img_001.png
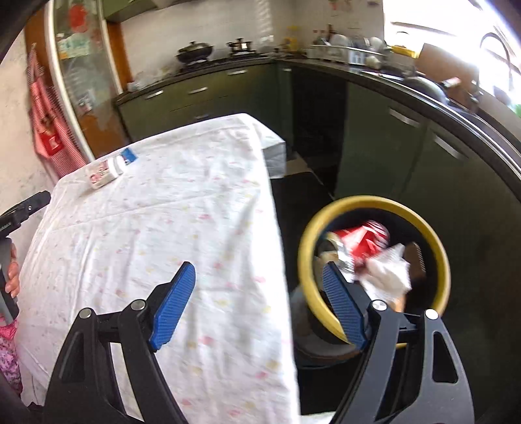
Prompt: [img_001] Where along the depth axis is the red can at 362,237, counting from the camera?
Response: 10.0 inches

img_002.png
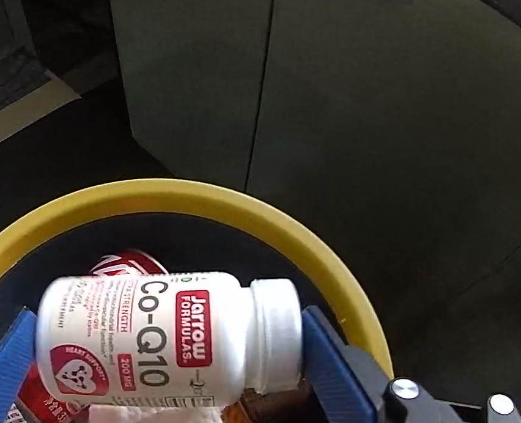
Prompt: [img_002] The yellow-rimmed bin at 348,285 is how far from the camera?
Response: 7.2 inches

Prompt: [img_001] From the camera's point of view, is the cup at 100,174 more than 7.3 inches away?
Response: yes

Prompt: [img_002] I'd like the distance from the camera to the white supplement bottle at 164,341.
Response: 3.8 inches

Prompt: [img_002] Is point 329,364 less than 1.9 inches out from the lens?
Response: no

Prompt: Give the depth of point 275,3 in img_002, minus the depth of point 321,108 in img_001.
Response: -19.4 inches

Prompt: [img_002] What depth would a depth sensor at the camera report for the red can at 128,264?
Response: 7.5 inches

